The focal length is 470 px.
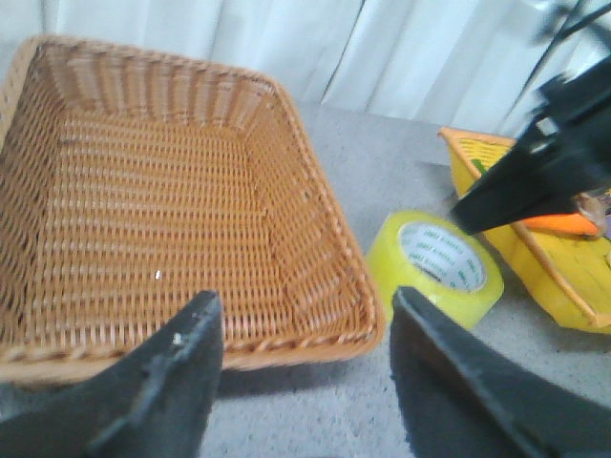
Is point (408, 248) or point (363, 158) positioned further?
point (363, 158)

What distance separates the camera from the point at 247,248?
38.3 centimetres

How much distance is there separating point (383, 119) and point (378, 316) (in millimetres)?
461

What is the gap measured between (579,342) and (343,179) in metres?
0.282

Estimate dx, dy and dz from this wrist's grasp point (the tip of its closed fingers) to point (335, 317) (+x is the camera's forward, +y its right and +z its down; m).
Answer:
(0.197, 0.020, 0.038)

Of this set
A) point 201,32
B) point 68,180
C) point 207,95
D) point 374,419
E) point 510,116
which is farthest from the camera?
point 510,116

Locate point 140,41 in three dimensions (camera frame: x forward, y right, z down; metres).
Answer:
(0.555, -0.193, -0.197)

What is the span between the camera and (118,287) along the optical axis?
0.312m

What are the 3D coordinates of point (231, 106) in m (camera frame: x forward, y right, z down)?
(0.500, -0.079, -0.110)

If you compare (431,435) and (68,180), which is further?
(68,180)

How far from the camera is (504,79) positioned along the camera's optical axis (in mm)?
735

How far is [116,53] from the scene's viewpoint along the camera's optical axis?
1.448ft

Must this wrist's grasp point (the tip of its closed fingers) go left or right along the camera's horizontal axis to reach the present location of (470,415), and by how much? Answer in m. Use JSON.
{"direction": "right", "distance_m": 0.024}

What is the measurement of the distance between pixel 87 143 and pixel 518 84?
63.9cm

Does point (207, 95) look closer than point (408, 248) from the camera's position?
No

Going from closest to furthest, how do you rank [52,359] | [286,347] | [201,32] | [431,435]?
1. [431,435]
2. [52,359]
3. [286,347]
4. [201,32]

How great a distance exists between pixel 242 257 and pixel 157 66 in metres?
0.217

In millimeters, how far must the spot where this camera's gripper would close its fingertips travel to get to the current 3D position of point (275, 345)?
143

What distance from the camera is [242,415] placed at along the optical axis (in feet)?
0.945

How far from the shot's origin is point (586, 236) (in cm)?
59.0

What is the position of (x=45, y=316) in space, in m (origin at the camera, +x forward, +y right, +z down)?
(0.282, -0.155, 0.063)

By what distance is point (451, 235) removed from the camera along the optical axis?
431 millimetres

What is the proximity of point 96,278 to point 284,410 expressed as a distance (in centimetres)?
15.0

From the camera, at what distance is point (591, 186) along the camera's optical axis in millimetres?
247

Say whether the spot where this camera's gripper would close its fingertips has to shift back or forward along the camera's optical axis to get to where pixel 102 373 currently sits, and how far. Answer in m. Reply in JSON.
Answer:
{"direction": "back", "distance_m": 0.043}

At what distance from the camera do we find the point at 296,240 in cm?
37.7

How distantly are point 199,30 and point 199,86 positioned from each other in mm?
124
